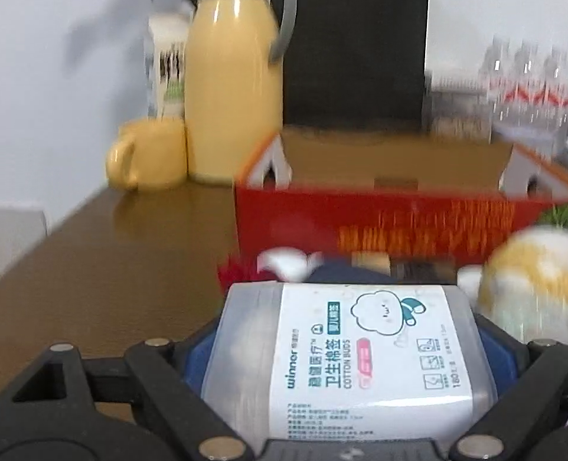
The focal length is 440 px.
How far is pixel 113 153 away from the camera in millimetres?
519

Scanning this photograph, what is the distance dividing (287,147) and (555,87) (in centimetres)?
53.1

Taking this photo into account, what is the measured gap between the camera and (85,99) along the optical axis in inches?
32.71

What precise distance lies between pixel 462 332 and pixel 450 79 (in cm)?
58.9

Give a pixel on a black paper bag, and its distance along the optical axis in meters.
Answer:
(356, 48), 0.646 meters

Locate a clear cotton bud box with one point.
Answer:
(374,366)

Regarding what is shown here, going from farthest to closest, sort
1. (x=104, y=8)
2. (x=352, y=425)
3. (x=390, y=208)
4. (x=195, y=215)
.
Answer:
(x=104, y=8) > (x=195, y=215) > (x=390, y=208) > (x=352, y=425)

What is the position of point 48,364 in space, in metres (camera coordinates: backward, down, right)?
(-0.089, 0.031, -0.056)

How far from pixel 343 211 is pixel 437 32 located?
54.8 centimetres

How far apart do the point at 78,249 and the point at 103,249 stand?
0.099 ft

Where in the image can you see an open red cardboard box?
[415,225]

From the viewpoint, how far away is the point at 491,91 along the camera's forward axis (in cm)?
61.3

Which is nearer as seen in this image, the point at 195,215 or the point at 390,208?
the point at 390,208

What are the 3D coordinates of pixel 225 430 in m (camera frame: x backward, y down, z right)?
(-0.068, 0.033, -0.011)

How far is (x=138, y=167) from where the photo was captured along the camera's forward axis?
1.852ft

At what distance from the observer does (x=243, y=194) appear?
0.36 metres

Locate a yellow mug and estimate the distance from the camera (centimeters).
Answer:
(149, 163), 56.4 centimeters

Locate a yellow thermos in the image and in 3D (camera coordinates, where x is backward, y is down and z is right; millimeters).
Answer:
(235,83), at (-542, -186, -66)

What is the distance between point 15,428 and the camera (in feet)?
0.20

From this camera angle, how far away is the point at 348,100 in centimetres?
67.8

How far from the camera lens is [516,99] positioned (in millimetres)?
697

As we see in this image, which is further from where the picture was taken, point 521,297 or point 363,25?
point 363,25
